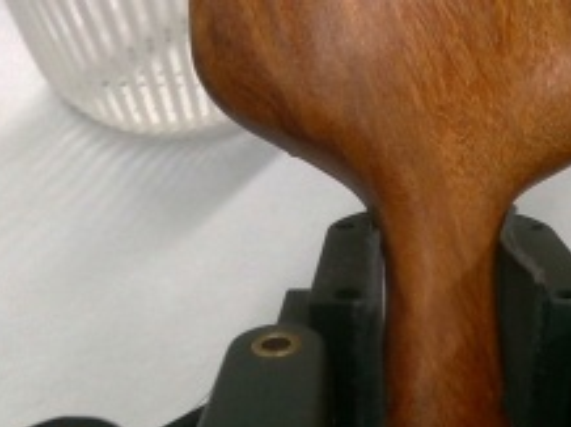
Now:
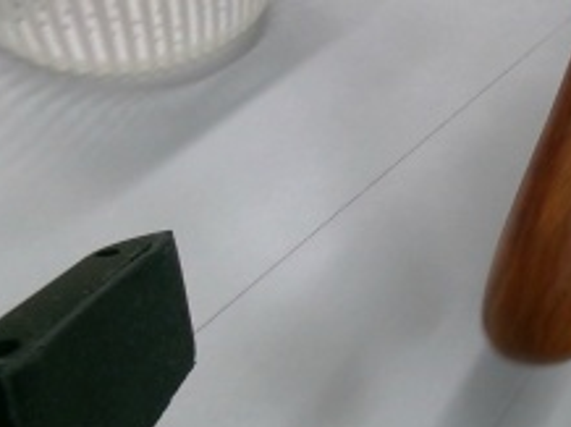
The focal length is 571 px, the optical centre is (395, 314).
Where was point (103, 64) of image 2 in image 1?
[173, 124]
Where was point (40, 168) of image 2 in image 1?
[131, 214]
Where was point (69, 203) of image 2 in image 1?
[155, 239]
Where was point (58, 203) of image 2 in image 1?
[147, 240]
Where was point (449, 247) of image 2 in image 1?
hidden
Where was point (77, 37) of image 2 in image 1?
[152, 104]
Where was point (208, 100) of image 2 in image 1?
[259, 144]
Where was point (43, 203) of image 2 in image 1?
[135, 241]
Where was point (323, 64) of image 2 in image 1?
hidden
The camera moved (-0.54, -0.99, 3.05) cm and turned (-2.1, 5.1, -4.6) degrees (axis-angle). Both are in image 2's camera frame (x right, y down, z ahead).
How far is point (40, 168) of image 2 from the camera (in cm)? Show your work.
Same point in image 1: (131, 214)
Lens distortion: small
Without the rotation = (131, 214) rotated by (2.1, -5.1, 4.6) degrees = (75, 163)
Shift in x = 75 − 40 = 35 px
Pixels from centre = 75 − 395 = -320 px
Depth = (focal length × move right − pixels from centre × move ahead) / shift = (571 × (-0.54) − (-320) × 3.05) / 35 = (-308.34 − (-976)) / 35 = 667.66 / 35 = 19.1 cm
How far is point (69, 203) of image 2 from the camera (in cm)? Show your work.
Same point in image 1: (155, 239)
Lens distortion: small
Without the rotation = (155, 239) rotated by (2.1, -5.1, 4.6) degrees = (99, 192)
Shift in x = 99 − 69 = 30 px
Pixels from centre = 99 − 395 = -296 px
Depth = (focal length × move right − pixels from centre × move ahead) / shift = (571 × (-0.54) − (-296) × 3.05) / 30 = (-308.34 − (-902.8)) / 30 = 594.46 / 30 = 19.8 cm
